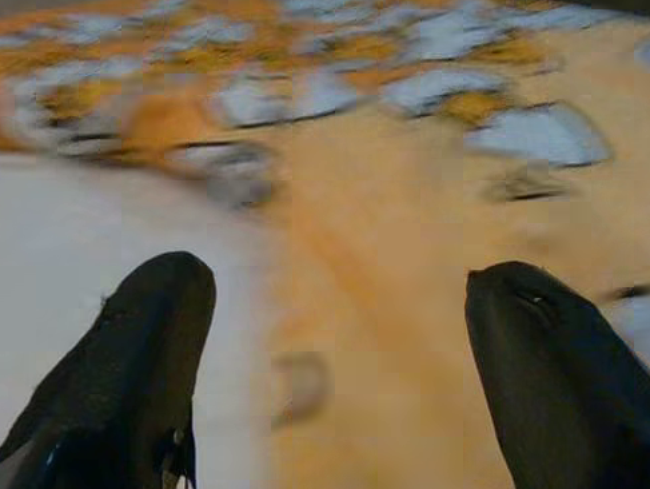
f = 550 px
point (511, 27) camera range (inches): 30
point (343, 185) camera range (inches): 13
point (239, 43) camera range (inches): 31
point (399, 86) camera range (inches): 23
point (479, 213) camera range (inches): 12
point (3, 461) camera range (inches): 2
